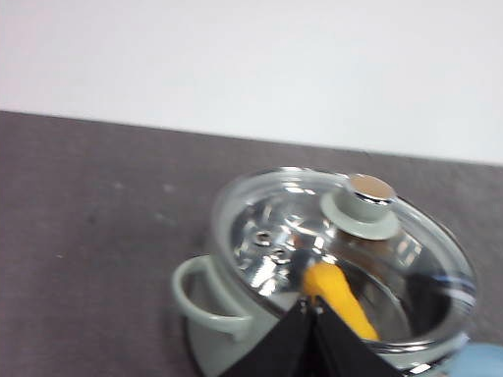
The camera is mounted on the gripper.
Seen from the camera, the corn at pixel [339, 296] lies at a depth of 40.2 cm.
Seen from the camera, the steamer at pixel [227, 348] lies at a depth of 33.5 cm.
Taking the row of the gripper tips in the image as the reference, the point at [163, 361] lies below it.
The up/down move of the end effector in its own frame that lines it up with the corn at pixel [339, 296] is 13.3 cm down.
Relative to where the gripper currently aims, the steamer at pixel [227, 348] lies 6.2 cm left and 13.5 cm down.
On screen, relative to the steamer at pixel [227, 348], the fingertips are higher.
